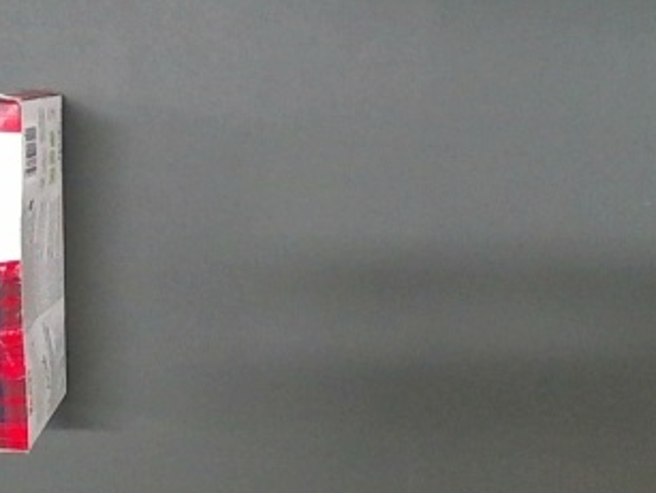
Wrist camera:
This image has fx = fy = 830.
Which one's further back, the spot at column 16, row 321 or the spot at column 323, row 171?
spot at column 323, row 171
In the actual world, the spot at column 323, row 171 is how far from the spot at column 107, row 351 (centimetres)? Leave out the unit.
18.7
What is the direct line distance between the spot at column 325, row 56 and the spot at column 112, row 319 (centimetres)? Leave out the unit.
22.1
Report the depth value at the spot at column 112, row 319. [centimetres] Leave out the unit.
54.2
What's the depth of the spot at column 325, row 56 in this frame (centimetres)? Leave out the unit.
52.2
At what distance from the camera does the spot at column 107, row 351 appear (centimetres)? Leave out the unit.
54.6
What's the distance to the spot at column 539, row 41 from the camera position (centimetres)? Leave out the unit.
53.2
Depth to the spot at column 548, row 385, please. [centimetres] Leave out the unit.
57.7
